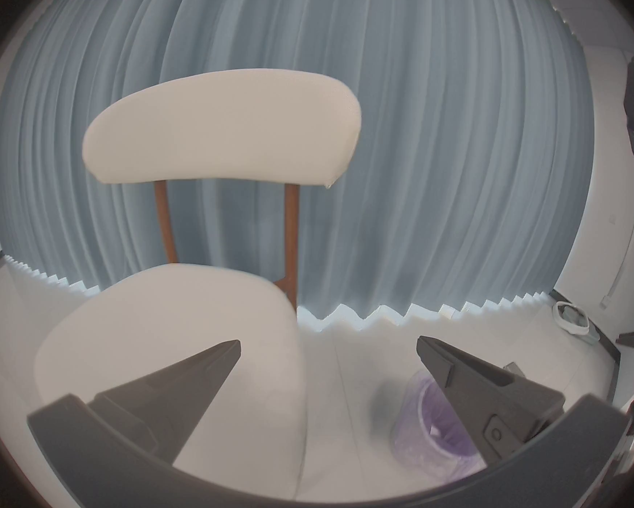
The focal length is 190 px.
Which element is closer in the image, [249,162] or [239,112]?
[239,112]

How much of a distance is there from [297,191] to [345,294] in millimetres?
629

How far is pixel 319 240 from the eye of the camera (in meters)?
0.677

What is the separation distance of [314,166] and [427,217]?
24.59 inches

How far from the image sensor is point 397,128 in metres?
0.506

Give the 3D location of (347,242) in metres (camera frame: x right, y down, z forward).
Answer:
(0.116, -0.041, 0.703)

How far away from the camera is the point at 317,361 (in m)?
0.655

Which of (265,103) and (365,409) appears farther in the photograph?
(365,409)

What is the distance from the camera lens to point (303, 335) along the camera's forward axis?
76.9 cm

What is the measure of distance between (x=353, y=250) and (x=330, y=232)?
18.5 cm

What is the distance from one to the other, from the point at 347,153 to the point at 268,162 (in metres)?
0.125

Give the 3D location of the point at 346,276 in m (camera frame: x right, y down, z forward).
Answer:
(0.128, 0.100, 0.816)

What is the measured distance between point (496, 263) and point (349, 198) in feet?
3.196

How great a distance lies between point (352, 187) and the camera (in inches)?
23.14

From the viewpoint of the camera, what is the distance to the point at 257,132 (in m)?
0.236

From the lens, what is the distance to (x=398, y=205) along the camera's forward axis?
587 mm

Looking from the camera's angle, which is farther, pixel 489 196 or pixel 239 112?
pixel 489 196

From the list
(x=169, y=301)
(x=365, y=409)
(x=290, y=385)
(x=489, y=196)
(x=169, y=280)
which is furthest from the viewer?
(x=489, y=196)

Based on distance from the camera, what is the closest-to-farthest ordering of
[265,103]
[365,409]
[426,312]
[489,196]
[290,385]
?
[290,385]
[265,103]
[365,409]
[489,196]
[426,312]

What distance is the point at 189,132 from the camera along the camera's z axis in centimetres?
24.0

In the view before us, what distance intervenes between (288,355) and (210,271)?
23.6cm

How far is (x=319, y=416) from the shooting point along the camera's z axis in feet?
1.539

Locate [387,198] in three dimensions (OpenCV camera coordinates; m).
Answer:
(0.241, -0.192, 0.609)
